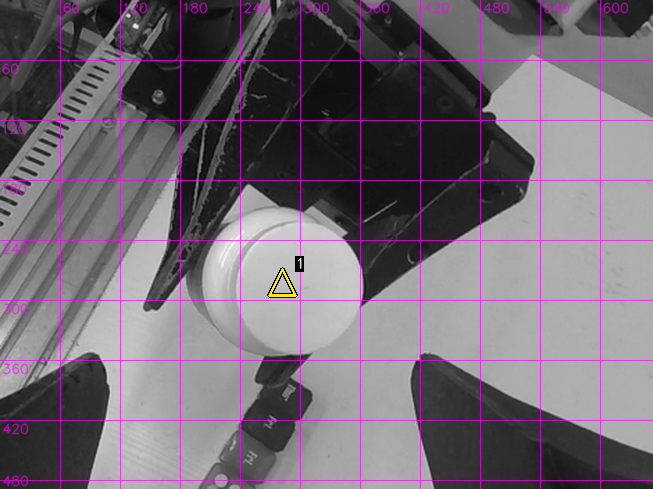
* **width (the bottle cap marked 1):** 5 cm.
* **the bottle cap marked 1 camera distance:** 15 cm.
